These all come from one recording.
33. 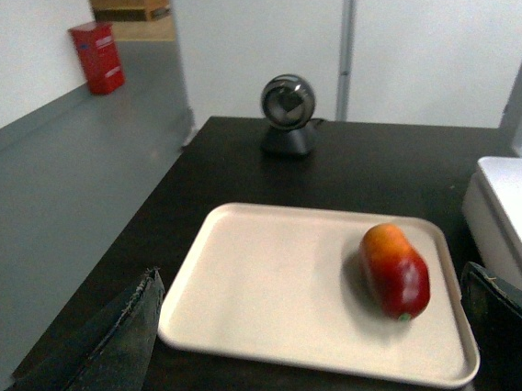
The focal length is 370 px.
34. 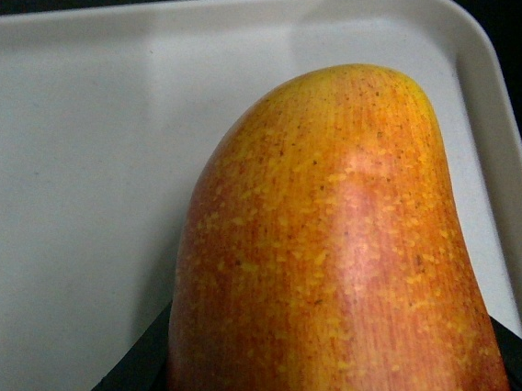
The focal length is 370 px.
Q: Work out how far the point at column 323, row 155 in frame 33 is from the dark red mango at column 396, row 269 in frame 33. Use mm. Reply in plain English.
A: Around 327mm, point to point.
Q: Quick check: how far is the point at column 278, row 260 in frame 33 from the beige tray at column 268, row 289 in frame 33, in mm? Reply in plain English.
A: I get 46mm.
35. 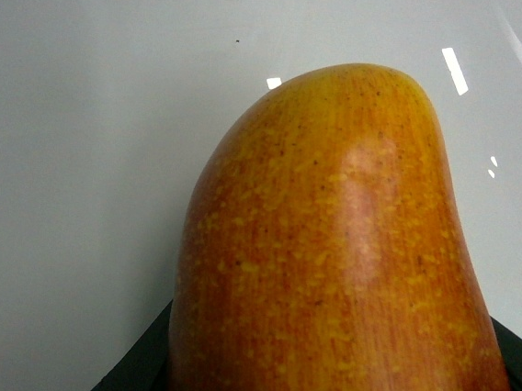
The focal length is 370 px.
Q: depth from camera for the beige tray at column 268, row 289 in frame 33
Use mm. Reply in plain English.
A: Estimated at 409mm.
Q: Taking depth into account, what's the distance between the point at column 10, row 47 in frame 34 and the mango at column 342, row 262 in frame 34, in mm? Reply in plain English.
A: Roughly 141mm in a straight line.
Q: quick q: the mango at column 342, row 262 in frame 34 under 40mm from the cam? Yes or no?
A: No
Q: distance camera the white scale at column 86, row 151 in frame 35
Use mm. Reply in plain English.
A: It's about 110mm away.
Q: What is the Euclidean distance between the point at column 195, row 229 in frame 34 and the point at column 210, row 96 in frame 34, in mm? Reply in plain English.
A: approx 78mm
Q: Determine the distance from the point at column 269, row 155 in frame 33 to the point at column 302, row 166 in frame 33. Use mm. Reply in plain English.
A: I get 67mm.
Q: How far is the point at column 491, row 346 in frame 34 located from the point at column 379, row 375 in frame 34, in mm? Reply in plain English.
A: About 25mm, straight-line.
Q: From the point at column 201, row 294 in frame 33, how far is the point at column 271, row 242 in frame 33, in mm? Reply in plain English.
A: It comes to 111mm.
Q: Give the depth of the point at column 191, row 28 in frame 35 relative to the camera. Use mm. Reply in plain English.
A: Looks like 122mm.
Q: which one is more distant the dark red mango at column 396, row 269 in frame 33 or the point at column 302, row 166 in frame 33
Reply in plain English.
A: The point at column 302, row 166 in frame 33, I'd say.
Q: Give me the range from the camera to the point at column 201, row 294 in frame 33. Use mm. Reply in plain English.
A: Close to 410mm.
